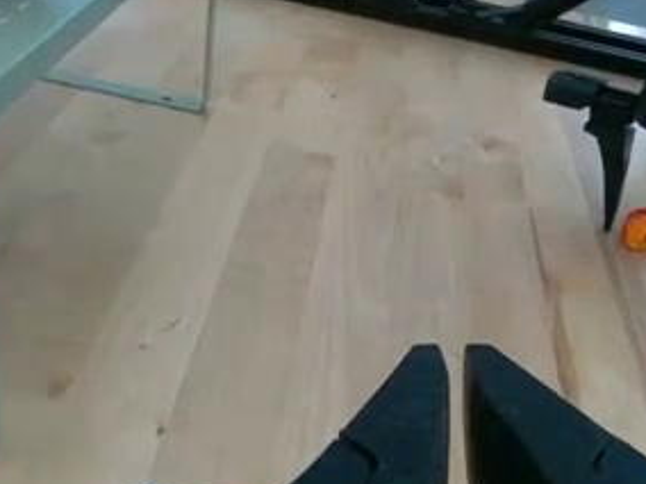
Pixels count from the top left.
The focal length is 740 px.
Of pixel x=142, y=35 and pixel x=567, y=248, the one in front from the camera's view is pixel x=567, y=248.
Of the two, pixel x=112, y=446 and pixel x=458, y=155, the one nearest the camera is pixel x=112, y=446.
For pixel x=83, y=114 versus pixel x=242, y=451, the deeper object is pixel x=83, y=114.
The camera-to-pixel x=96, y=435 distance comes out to 31.4 centimeters.
